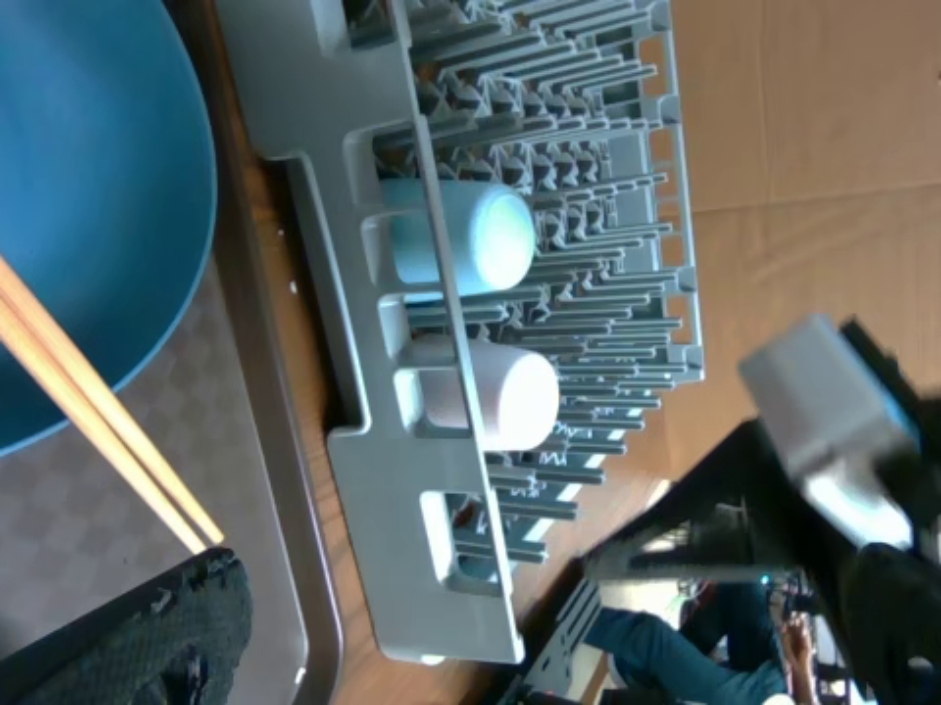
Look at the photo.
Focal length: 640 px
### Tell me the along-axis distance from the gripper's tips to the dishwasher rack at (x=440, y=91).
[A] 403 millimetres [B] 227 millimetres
A

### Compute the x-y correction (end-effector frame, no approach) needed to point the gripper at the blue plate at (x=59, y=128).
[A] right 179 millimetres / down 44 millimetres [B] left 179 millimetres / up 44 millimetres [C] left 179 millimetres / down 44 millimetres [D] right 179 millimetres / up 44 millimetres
B

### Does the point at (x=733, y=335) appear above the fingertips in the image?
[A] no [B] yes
B

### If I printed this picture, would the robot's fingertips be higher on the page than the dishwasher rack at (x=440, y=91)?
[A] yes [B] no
B

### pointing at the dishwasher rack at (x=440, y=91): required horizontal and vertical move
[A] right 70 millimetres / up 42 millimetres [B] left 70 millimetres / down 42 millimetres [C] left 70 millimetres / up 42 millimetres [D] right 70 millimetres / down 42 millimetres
C

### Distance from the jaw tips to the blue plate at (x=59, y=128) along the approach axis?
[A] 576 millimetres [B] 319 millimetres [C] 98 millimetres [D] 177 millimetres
D

